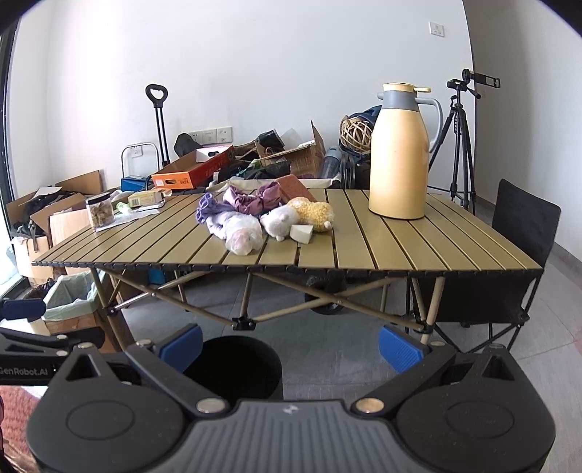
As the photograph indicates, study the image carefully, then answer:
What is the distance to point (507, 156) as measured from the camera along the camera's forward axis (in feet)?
5.270

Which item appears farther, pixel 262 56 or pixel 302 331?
pixel 262 56

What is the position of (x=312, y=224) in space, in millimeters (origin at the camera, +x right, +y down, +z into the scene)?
(36, -69, 495)

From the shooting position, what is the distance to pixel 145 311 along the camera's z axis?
1.103 metres

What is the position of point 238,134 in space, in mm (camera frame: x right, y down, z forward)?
(-289, -690, 1324)

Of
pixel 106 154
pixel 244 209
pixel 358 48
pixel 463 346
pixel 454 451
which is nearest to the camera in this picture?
pixel 454 451

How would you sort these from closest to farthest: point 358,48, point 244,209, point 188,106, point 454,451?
point 454,451
point 244,209
point 358,48
point 188,106

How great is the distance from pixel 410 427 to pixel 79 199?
2.027m

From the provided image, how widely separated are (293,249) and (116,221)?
1.937 ft

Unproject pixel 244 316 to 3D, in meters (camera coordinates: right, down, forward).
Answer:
(-0.103, 0.117, 0.571)

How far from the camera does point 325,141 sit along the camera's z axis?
130.7 cm

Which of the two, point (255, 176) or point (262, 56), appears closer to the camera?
point (255, 176)

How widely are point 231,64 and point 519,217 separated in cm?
146.3

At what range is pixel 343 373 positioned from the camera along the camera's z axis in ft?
2.605

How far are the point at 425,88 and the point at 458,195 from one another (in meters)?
0.775

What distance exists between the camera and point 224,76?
117.2 cm

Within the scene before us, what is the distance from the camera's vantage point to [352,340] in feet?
3.042

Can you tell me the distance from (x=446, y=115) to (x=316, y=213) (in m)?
1.273

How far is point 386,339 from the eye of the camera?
0.121m

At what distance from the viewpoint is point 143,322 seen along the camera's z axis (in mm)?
1035

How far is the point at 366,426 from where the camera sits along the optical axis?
0.158 feet

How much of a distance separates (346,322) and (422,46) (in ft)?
4.924
